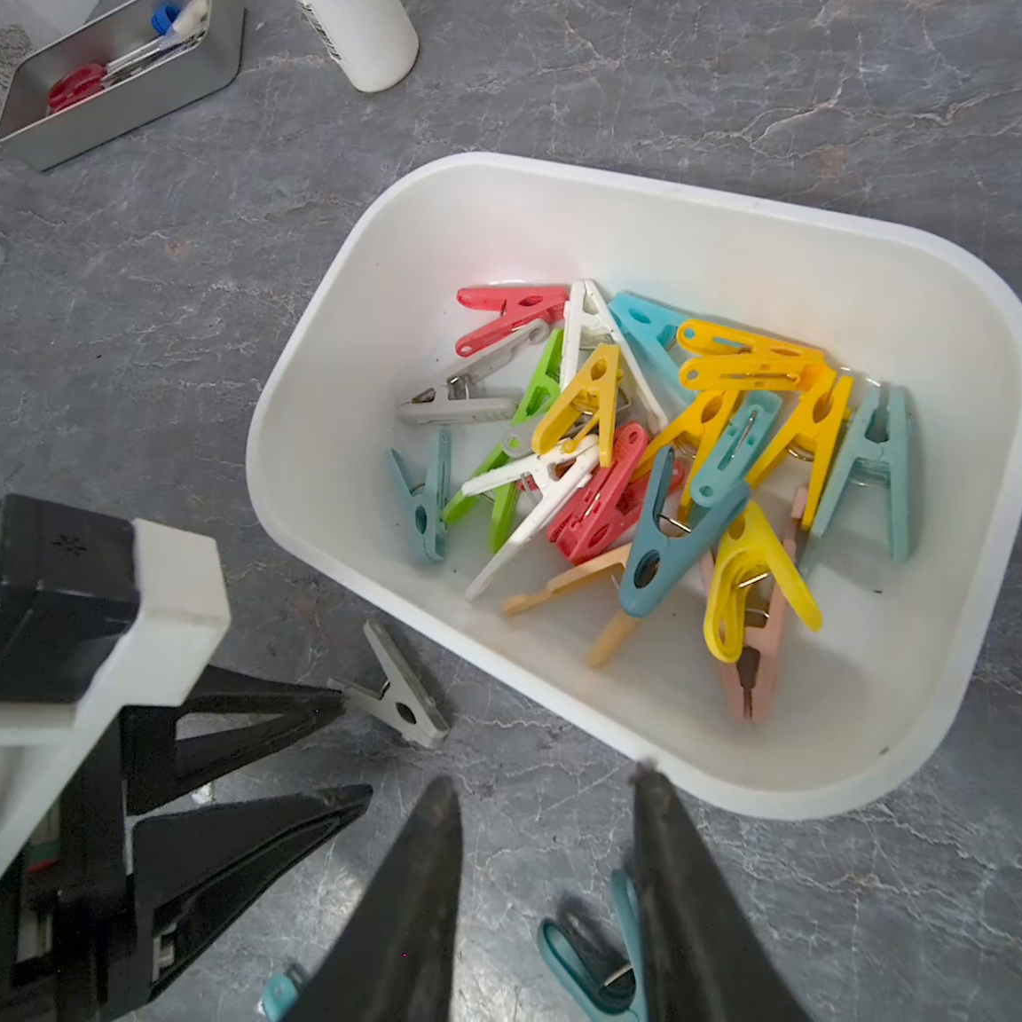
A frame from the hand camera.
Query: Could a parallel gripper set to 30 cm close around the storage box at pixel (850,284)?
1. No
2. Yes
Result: 2
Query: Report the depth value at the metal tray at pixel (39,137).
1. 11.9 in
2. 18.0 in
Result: 2
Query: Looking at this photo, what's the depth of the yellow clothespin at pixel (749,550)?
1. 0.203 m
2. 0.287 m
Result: 1
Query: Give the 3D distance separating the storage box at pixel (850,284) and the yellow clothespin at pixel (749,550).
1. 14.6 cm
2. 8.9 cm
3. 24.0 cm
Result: 2
